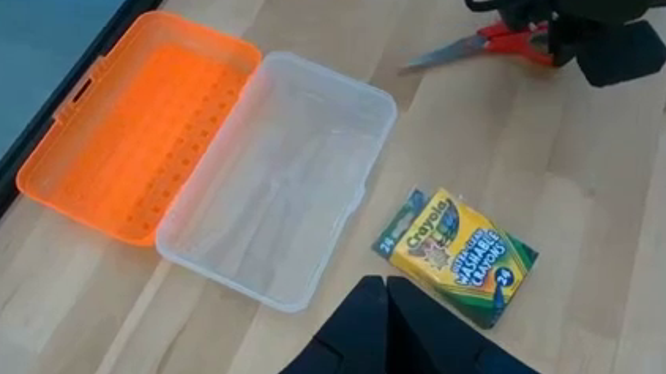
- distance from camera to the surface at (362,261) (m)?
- Close to 0.434 m.
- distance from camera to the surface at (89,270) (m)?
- Close to 0.425 m.
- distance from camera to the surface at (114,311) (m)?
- Close to 0.411 m.
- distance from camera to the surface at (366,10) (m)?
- Close to 0.558 m.
